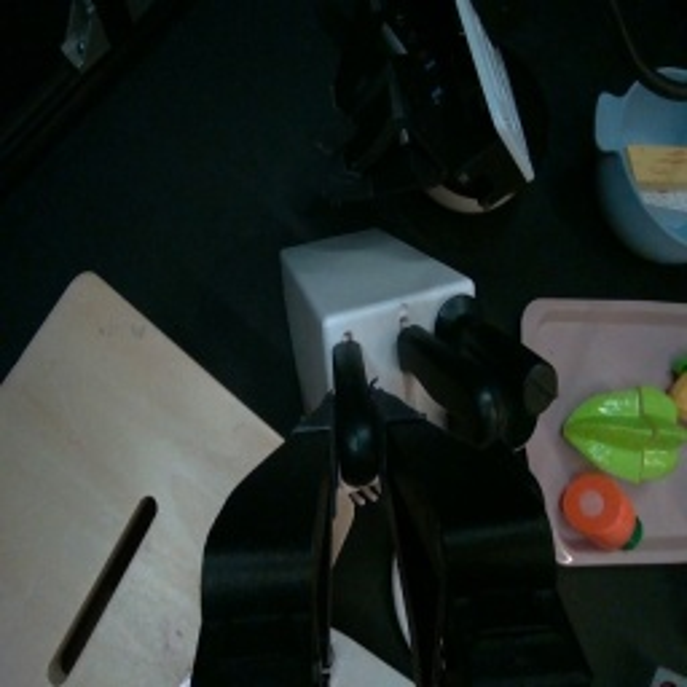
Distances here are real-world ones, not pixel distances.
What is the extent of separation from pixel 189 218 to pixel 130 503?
0.203 meters

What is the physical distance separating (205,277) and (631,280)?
373 mm

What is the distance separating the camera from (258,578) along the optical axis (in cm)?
6.9

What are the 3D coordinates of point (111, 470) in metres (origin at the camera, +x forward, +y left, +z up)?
(0.175, 0.098, -0.039)

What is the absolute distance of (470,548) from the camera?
7.1 centimetres

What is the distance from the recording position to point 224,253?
0.329 m

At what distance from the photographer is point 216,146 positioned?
13.62 inches

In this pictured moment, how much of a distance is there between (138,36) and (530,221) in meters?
0.363

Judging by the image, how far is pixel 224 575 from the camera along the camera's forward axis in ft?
0.228

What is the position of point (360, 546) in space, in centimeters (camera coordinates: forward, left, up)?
(29.3, -1.1, -10.4)

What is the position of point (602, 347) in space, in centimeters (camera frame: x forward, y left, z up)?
(35.7, -22.0, -0.1)

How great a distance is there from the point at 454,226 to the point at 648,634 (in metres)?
0.282

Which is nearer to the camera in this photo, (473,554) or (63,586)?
(473,554)

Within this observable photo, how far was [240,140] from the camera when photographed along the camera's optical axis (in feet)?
1.148

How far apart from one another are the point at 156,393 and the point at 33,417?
5.0cm

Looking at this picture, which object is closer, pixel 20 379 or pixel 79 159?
pixel 20 379

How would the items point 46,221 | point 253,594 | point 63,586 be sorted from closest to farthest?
point 253,594
point 63,586
point 46,221

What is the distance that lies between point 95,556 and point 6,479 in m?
0.043

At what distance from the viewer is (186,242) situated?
1.070 feet

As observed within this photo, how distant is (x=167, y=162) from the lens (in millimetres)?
338

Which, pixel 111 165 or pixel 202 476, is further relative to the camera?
pixel 111 165

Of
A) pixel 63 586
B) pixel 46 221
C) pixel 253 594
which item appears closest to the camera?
pixel 253 594

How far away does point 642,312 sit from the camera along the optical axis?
0.364m
